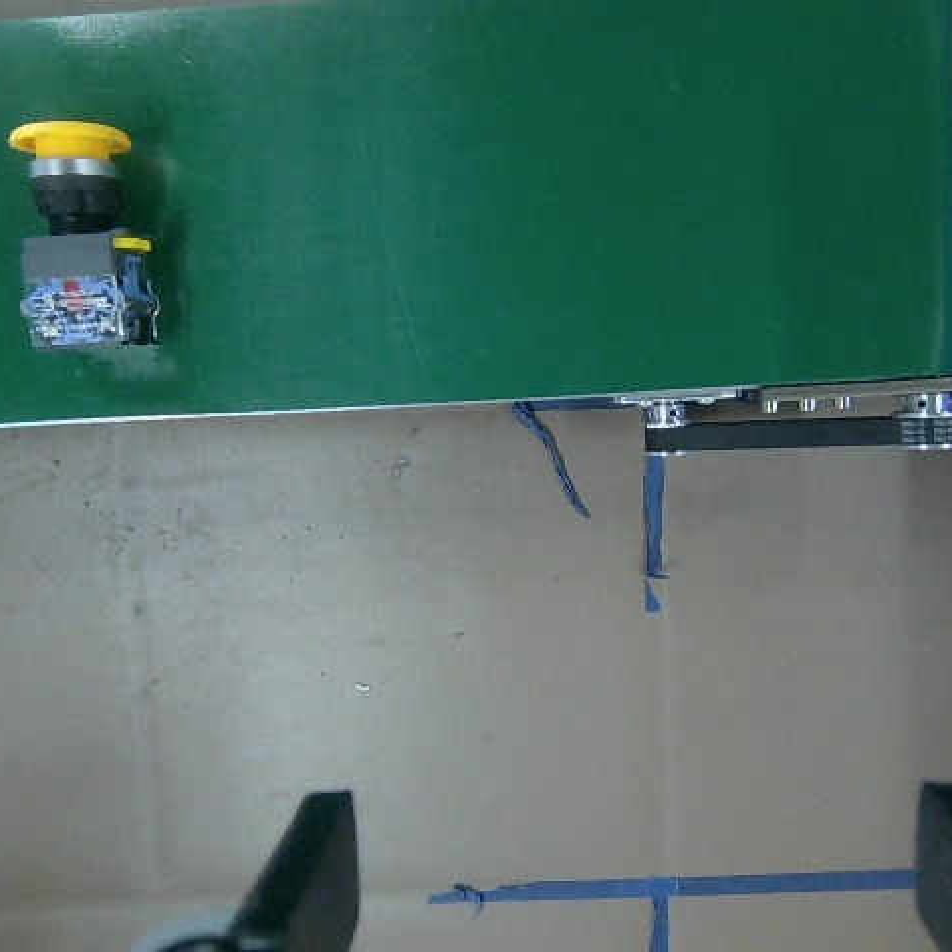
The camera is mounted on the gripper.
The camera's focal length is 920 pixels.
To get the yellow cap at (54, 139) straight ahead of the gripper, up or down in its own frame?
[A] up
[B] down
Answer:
A
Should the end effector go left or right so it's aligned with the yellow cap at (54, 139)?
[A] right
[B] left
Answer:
B
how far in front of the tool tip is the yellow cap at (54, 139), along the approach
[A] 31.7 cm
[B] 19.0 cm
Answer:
B
